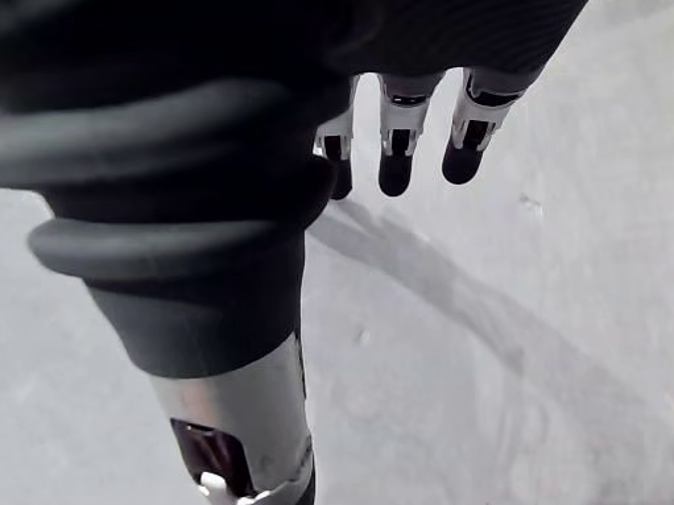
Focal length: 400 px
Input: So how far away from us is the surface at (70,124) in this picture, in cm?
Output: 4.6cm.
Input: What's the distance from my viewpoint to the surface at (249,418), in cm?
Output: 6.5cm.
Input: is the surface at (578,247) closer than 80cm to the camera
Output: Yes.
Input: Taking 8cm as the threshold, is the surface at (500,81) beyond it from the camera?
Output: Yes.
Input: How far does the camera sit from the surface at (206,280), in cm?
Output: 5.5cm.
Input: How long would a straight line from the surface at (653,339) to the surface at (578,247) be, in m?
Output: 0.185m.
